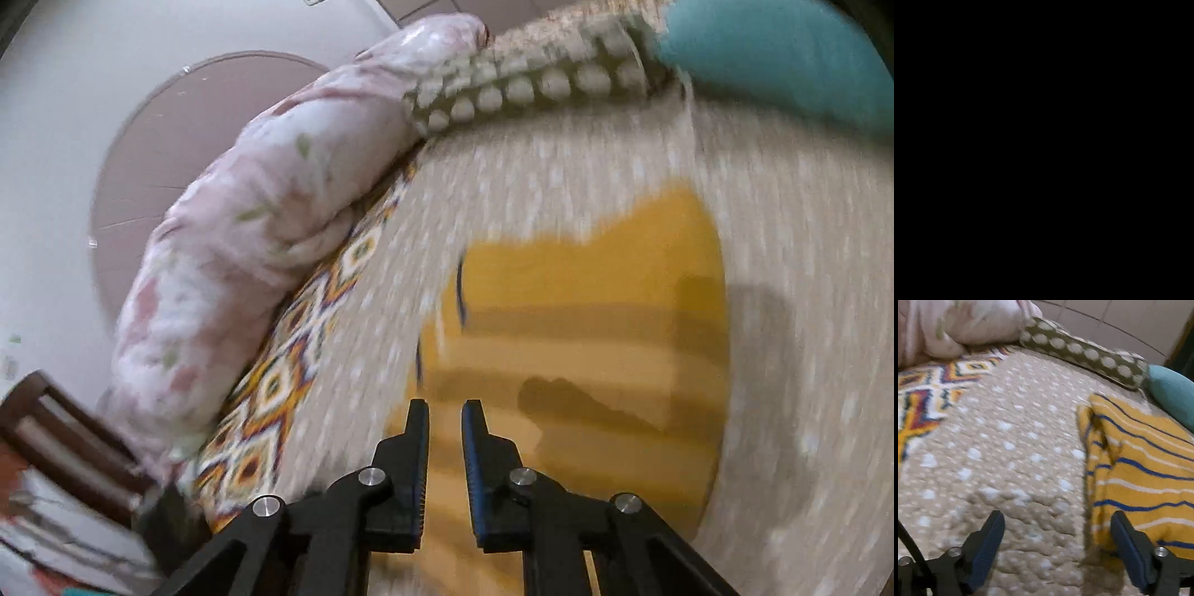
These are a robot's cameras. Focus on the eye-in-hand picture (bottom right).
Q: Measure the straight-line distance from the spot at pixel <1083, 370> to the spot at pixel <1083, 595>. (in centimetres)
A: 54.8 centimeters
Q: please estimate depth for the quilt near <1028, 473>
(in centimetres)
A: 18.0 centimeters
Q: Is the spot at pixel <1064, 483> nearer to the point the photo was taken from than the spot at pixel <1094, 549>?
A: no
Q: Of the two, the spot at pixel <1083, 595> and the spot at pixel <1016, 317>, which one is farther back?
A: the spot at pixel <1016, 317>
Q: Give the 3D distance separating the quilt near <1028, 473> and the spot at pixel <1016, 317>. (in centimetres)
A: 48.1 centimeters
